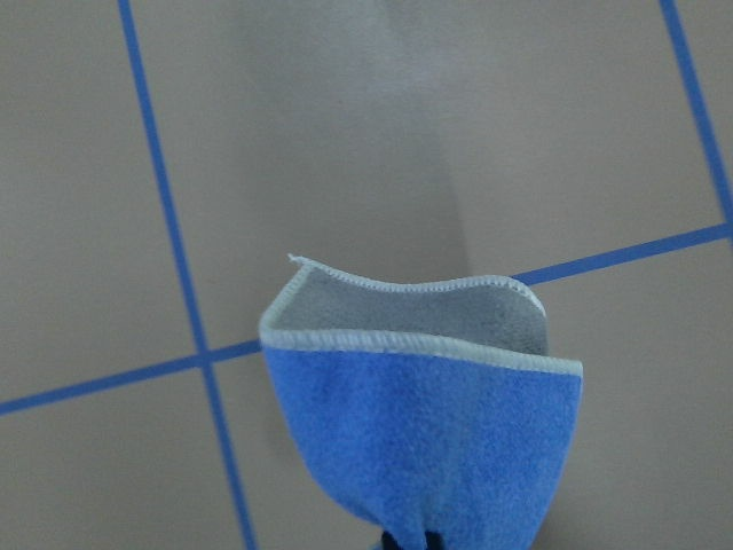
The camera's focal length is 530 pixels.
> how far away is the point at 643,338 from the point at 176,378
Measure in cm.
~35.3 centimetres.
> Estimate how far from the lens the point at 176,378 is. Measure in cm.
~42.3 centimetres.
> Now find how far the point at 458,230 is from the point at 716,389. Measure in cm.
~20.9 centimetres.
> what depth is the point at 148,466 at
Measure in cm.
~42.6 centimetres.
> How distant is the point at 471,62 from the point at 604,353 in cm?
~23.3 centimetres.
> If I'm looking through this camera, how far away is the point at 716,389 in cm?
~36.7 centimetres.
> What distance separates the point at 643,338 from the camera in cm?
~37.5 centimetres.
